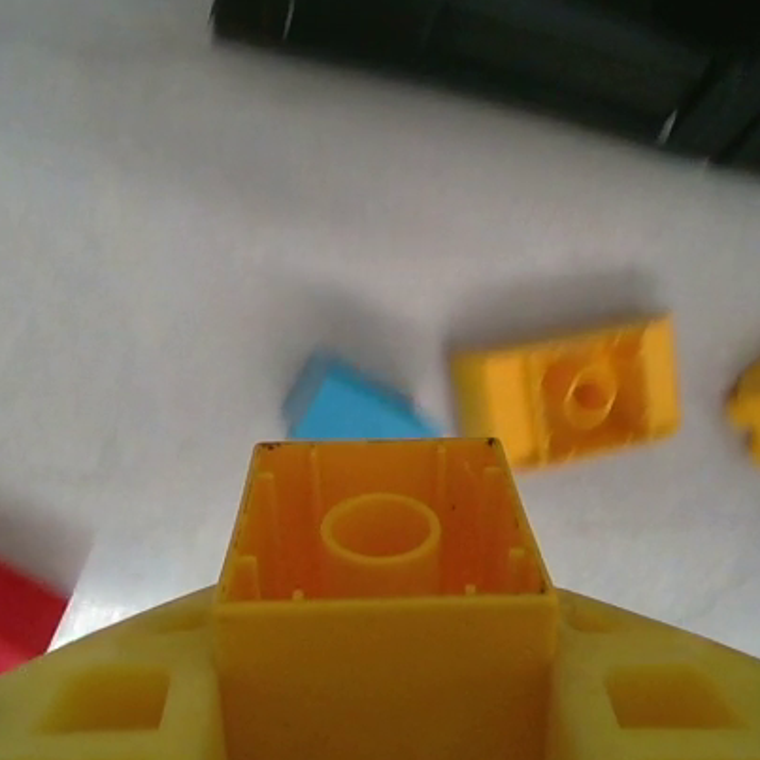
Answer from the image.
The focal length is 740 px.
Q: In relation to the small blue brick at (334, 404), is the yellow lego at (593, 393) right or left in the image?
A: right
Q: Is a finger opening of 0.53 in too small for the yellow lego at (593, 393)? (yes/no)
A: yes
